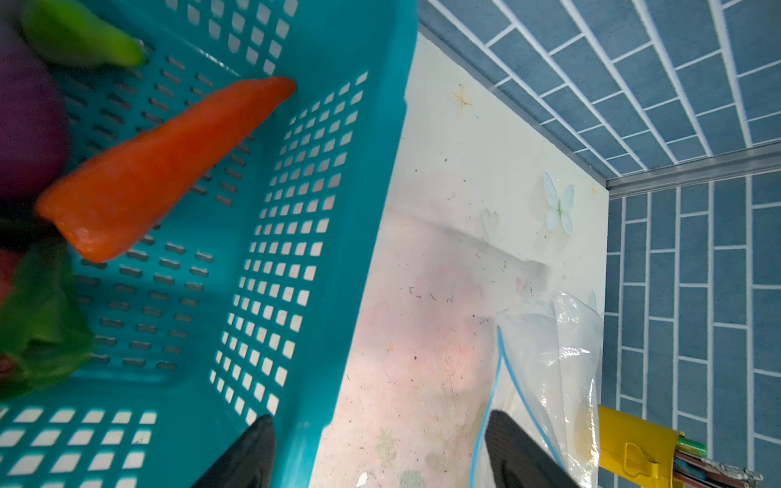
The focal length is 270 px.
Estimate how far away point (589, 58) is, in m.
0.322
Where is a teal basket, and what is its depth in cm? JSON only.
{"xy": [221, 314], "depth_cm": 17.8}
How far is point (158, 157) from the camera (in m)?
0.133
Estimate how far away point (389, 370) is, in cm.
25.4
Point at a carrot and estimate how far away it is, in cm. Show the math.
Position in the image: (115, 197)
Edges: (64, 237), (264, 79)
Apparent size = sqrt((264 - 64)^2 + (237 - 79)^2) = 255 px
Physical size: about 12.6 cm
Depth = focal length * physical size / apparent size = 270 * 12.6 / 255 = 13.3 cm
